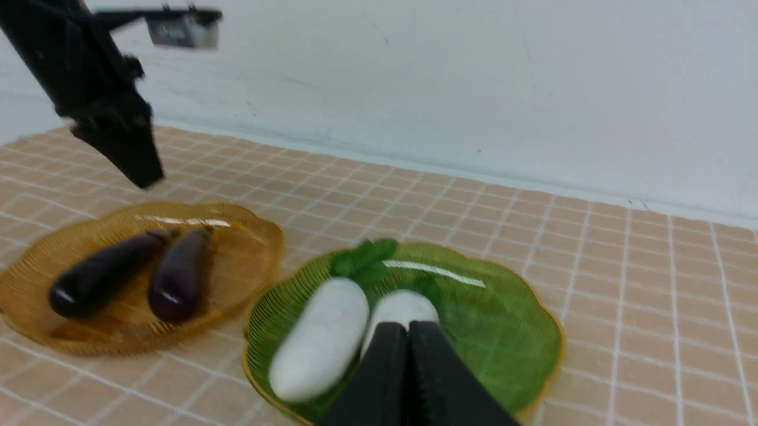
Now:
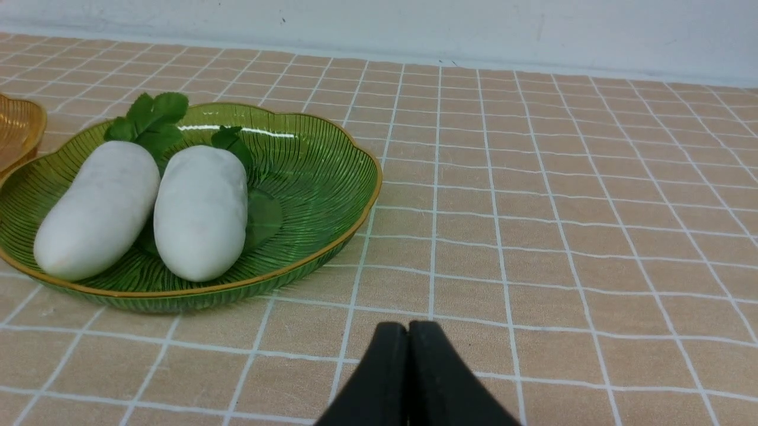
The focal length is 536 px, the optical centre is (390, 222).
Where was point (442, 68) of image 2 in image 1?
[631, 211]
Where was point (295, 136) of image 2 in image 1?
[483, 283]
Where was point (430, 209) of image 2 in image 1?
[609, 379]
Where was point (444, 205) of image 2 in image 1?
[624, 377]
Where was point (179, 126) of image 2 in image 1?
[385, 263]
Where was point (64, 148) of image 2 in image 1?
[297, 274]
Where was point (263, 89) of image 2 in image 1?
[454, 218]
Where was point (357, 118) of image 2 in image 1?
[540, 260]
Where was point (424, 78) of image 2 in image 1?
[610, 221]
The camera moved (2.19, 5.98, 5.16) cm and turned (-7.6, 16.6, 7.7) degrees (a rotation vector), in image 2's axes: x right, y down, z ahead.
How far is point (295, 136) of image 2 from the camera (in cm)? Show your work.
In image 1: (483, 283)
Lens distortion: small
With the camera's turn undone = (483, 283) rotated by (7.6, -16.6, -7.7) degrees = (329, 209)
Disparity in y = 209 - 136 = 73 px
Pixels from centre = 209 - 222 = -13 px
Depth = (focal length * move down - pixels from centre * move ahead) / disparity = (536 * 5.98 - (-13) * 5.16) / 73 = (3205.28 - (-67.08)) / 73 = 3272.36 / 73 = 44.8 cm
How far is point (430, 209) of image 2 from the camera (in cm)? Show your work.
In image 1: (609, 379)
Lens distortion: small
With the camera's turn undone = (609, 379) rotated by (7.6, -16.6, -7.7) degrees = (452, 278)
Disparity in y = 278 - 209 = 69 px
Pixels from centre = 278 - 222 = 56 px
Depth = (focal length * move down - pixels from centre * move ahead) / disparity = (536 * 5.98 - 56 * 5.16) / 69 = (3205.28 - 288.96) / 69 = 2916.32 / 69 = 42.3 cm
